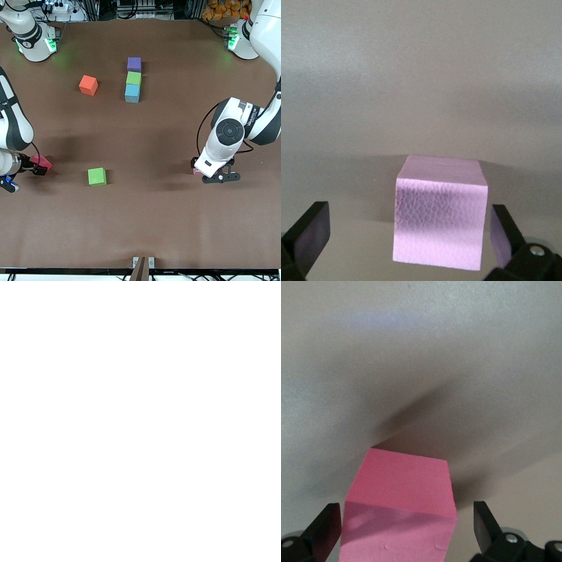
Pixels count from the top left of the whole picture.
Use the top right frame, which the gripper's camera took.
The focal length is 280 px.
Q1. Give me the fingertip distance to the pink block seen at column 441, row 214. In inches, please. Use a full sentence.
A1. From the fingertips, the distance to the pink block seen at column 441, row 214 comes to 0.9 in.

